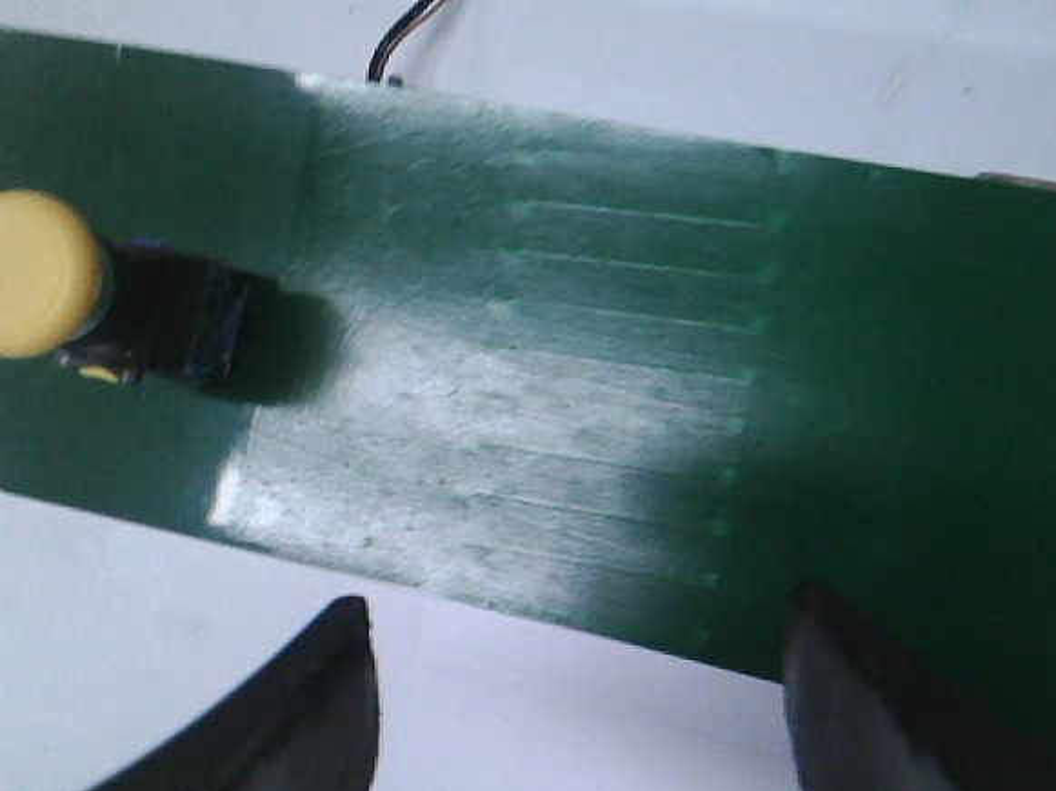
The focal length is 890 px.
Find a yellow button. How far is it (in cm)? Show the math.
Position in the image: (49, 253)
Opposite edges: (50, 197), (50, 350)
Span in the image = 350 − 197 = 153 px
True span ≈ 3.4 cm
Depth = focal length × true span ÷ span in the image = 890 × 3.4 ÷ 153 = 19.8 cm
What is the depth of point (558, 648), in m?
0.322
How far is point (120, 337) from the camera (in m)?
0.230
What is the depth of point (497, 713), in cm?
32.4
